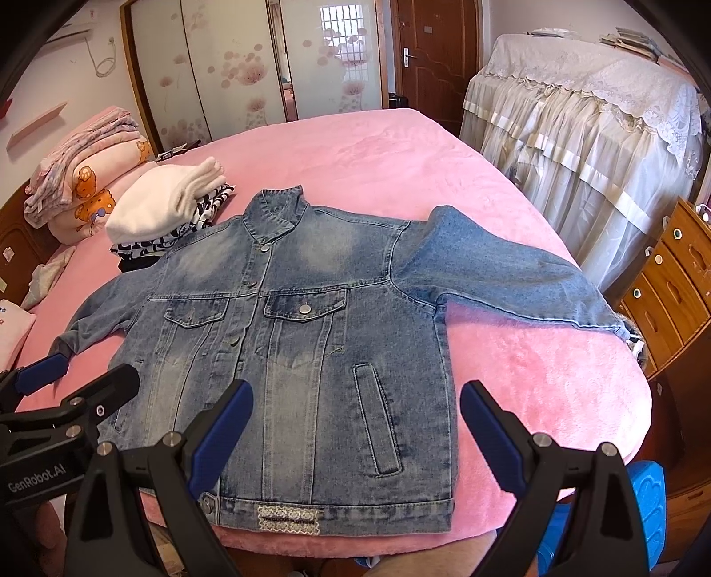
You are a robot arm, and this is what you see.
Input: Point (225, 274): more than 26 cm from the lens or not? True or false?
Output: True.
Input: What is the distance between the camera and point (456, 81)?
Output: About 178.7 cm from the camera.
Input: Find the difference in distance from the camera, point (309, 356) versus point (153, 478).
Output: Just about 25.4 cm.
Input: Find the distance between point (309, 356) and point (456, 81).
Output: Roughly 282.4 cm.
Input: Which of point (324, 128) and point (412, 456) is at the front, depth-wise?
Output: Point (412, 456) sits closer.
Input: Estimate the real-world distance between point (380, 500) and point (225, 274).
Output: Straight line: 39.1 cm.
